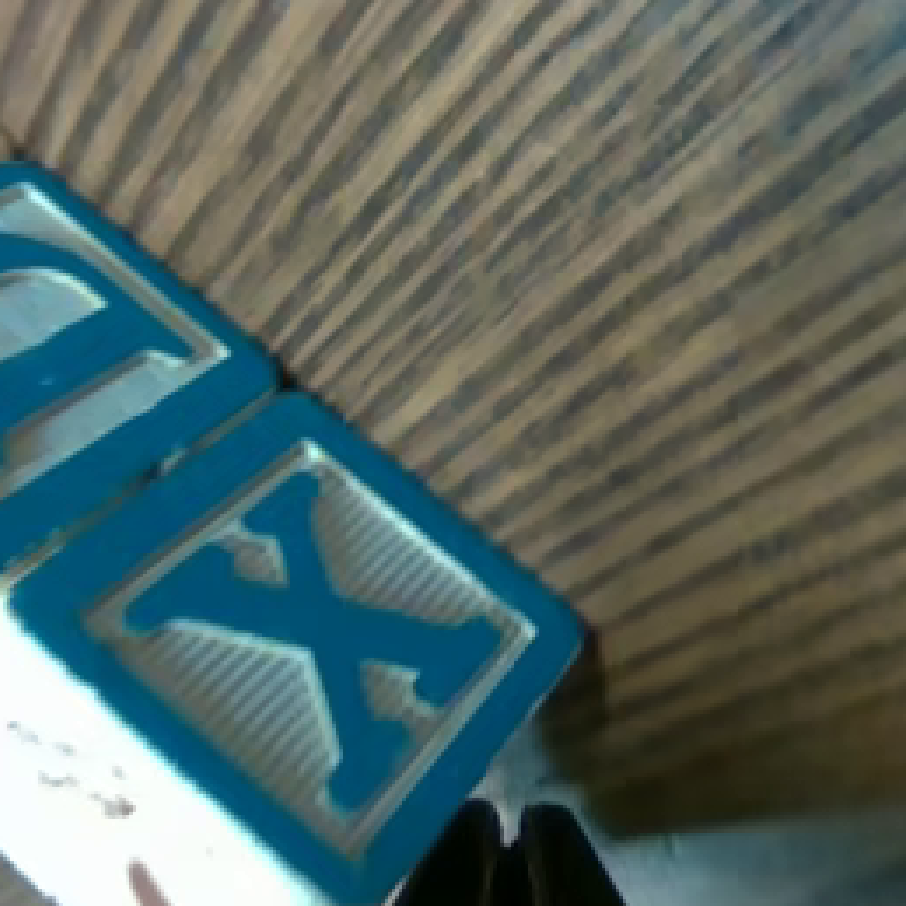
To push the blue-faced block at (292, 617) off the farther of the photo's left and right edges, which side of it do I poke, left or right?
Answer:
Left.
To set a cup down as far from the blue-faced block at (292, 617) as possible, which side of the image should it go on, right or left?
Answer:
Right.
